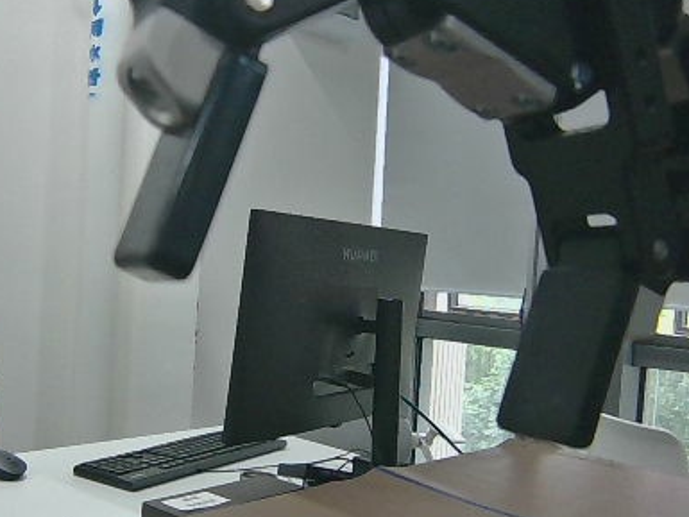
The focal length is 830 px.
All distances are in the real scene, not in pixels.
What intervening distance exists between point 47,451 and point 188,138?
1.488 m

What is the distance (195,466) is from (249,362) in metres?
0.423

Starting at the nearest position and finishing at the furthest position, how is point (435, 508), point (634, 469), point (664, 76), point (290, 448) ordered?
point (664, 76) < point (435, 508) < point (634, 469) < point (290, 448)

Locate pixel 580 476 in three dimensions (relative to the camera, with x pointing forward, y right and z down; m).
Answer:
(1.194, 0.330, 0.307)

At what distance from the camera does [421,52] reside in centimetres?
16.3

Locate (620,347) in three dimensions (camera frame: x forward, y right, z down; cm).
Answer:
(18.0, 5.7, 1.9)

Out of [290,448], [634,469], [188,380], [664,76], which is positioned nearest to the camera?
[664,76]

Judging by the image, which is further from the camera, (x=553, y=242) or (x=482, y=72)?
(x=553, y=242)

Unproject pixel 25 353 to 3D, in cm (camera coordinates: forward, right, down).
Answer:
(274.8, -109.0, 32.4)

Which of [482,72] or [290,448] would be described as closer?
[482,72]

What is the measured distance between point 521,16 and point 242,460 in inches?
56.26

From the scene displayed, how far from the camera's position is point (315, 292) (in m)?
1.211

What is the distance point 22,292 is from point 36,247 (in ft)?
0.527

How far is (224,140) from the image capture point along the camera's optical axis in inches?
5.46

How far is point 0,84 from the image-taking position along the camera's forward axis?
2634 millimetres

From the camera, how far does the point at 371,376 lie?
4.464 feet

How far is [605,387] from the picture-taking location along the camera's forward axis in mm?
179

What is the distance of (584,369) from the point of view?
0.178 m

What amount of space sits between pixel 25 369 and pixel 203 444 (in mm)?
1434

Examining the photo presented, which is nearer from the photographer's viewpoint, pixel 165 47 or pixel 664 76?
pixel 165 47

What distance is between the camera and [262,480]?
116.5cm

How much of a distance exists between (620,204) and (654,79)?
2.6cm

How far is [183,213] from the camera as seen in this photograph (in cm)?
13.8
